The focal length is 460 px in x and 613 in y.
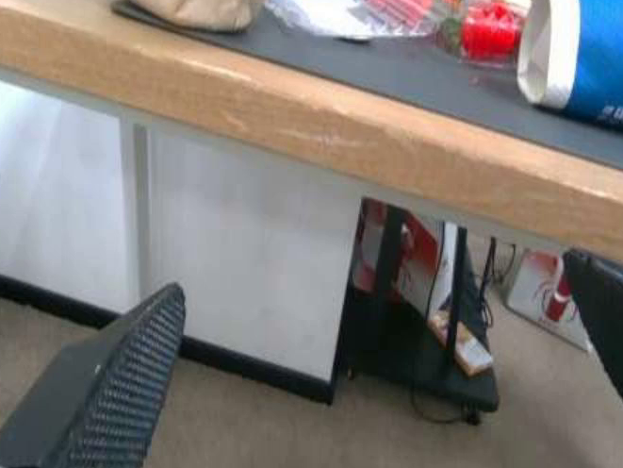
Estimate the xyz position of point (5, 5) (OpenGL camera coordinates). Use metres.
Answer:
(-0.135, 0.076, -0.207)

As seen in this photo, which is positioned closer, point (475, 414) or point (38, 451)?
point (38, 451)

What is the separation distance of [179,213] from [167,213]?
0.090 ft

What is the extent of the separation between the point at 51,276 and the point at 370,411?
79.9cm

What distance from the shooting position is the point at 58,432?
0.075m

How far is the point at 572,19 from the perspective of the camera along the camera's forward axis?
0.237m

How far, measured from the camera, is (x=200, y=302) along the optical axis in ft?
3.451

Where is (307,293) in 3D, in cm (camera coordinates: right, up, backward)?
(-0.5, -9.9, -99.8)

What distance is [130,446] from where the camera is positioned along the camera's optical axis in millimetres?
94

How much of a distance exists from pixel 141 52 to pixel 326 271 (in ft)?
2.591

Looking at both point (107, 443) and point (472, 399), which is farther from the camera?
point (472, 399)

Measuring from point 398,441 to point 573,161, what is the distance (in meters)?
0.931

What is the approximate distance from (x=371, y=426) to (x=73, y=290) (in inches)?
29.51

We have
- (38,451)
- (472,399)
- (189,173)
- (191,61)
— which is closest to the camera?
(38,451)

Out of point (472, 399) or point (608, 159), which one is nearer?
point (608, 159)

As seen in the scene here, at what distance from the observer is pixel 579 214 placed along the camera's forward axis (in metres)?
0.183

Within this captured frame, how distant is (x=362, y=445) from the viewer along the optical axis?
1.018 metres

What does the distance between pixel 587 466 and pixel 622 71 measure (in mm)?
1127

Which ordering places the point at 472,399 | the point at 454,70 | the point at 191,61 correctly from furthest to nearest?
the point at 472,399 → the point at 454,70 → the point at 191,61

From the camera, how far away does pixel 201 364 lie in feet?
3.610

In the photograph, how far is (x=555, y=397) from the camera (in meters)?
1.255

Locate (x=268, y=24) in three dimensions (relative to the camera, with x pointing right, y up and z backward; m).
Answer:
(-0.025, 0.093, -0.273)

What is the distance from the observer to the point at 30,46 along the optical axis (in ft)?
0.679
